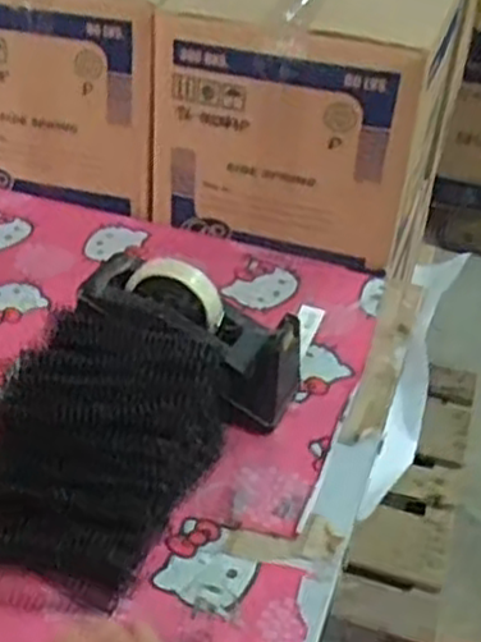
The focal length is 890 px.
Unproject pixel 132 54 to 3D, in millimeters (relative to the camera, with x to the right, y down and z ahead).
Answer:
(-113, -278, 914)

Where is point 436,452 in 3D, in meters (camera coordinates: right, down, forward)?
(0.346, 0.233, 1.621)

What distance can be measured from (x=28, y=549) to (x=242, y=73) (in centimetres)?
50.2

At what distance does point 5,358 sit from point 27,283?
0.123 meters

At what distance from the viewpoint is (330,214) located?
0.969 metres

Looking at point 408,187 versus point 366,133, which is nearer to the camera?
point 366,133

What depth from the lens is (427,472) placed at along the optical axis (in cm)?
157.8

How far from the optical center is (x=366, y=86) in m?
0.865

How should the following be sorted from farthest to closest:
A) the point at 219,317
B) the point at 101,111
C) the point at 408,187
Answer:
1. the point at 408,187
2. the point at 101,111
3. the point at 219,317

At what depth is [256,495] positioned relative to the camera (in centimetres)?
73.4

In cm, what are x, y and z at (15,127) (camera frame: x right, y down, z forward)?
(-26.2, -22.6, 101.2)

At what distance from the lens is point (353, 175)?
93.0cm

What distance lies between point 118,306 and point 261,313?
0.613 ft

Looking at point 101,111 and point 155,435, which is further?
point 101,111

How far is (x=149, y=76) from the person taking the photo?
92.1 cm

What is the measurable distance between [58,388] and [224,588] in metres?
0.199

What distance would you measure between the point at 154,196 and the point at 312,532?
1.533 ft

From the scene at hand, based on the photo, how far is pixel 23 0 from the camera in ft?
2.973

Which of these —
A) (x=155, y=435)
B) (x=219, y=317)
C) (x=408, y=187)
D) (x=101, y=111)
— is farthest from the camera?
(x=408, y=187)

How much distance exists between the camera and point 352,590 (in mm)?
1387

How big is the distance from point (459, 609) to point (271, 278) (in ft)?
2.433

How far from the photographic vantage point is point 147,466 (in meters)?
0.675

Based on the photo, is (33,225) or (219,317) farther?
(33,225)
